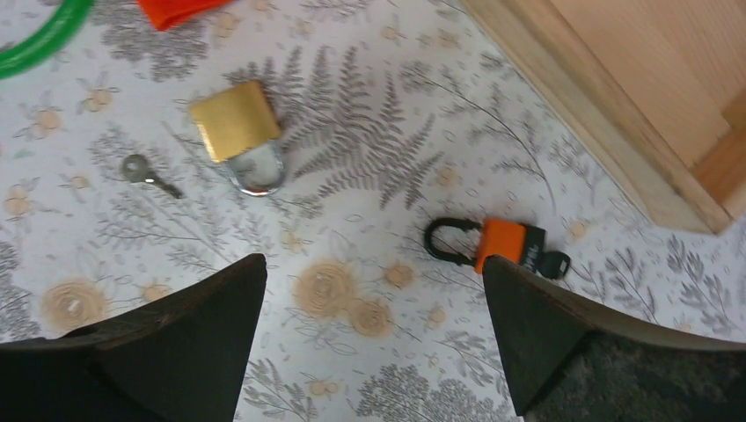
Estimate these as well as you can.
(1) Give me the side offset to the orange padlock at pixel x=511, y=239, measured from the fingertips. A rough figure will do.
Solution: Maybe 10 cm to the right.
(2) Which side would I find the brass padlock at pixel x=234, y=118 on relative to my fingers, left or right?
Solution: Left, as far as I can tell.
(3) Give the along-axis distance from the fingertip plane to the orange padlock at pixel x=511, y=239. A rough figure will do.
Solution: The orange padlock at pixel x=511, y=239 is 8 cm ahead.
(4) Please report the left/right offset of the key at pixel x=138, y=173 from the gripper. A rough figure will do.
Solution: Roughly 16 cm to the left.
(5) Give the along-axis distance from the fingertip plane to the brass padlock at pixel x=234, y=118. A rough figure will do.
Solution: The brass padlock at pixel x=234, y=118 is 12 cm ahead.
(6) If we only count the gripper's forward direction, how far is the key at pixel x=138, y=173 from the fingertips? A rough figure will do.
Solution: About 10 cm along the axis.
